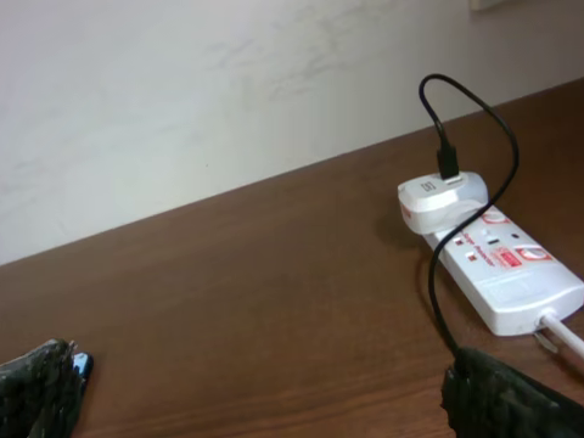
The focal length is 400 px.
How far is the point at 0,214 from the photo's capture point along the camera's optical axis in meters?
0.605

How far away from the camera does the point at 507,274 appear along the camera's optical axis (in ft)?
0.951

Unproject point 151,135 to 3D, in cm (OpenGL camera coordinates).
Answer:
(-21.1, 12.5, -57.7)

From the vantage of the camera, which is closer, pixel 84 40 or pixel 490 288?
pixel 490 288

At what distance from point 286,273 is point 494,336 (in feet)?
0.635

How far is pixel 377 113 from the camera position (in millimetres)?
605

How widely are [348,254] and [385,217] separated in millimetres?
72

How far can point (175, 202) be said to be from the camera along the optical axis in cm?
63.3

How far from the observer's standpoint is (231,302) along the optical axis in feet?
1.284

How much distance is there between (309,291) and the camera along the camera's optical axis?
37.4cm

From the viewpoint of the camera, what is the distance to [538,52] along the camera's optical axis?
0.592 meters

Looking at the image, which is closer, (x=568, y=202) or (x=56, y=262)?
(x=568, y=202)

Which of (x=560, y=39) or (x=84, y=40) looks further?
(x=560, y=39)

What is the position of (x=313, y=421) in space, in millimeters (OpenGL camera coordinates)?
(14, -134, -263)

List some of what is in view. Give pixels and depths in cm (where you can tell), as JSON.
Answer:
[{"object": "socket", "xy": [506, 268], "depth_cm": 29.6}, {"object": "phone", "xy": [79, 363]}, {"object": "cable", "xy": [433, 281]}]

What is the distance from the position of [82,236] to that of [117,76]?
27.6cm

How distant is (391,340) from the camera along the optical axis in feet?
0.991

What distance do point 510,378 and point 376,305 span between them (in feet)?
0.863
